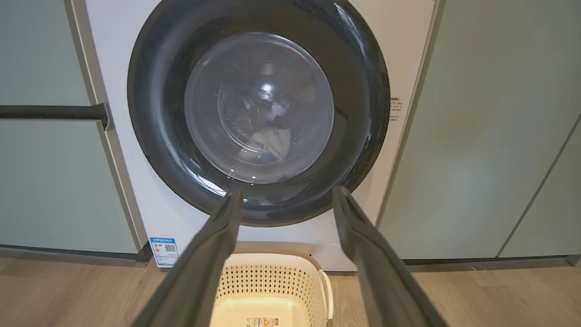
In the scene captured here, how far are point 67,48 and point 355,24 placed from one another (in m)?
0.50

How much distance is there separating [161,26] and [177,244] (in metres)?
0.52

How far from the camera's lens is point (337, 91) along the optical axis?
0.41m

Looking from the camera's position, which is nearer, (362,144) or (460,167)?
(362,144)

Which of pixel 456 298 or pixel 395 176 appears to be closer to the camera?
pixel 395 176

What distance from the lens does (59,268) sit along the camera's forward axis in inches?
26.99

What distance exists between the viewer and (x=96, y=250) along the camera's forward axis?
63.2 cm

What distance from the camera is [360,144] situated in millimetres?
441

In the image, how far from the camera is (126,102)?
437mm

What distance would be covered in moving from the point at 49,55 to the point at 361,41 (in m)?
0.56

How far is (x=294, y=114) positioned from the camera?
468 mm

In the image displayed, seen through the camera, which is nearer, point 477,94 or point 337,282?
point 477,94

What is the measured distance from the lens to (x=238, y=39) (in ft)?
1.30

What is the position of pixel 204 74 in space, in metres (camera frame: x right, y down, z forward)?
(-0.161, -0.169, 0.429)

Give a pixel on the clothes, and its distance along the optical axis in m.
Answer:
(271, 140), 0.497 m

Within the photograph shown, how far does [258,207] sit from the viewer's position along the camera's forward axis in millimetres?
511

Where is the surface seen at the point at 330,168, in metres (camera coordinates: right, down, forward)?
(0.082, 0.011, 0.473)

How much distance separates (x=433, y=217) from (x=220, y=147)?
552mm
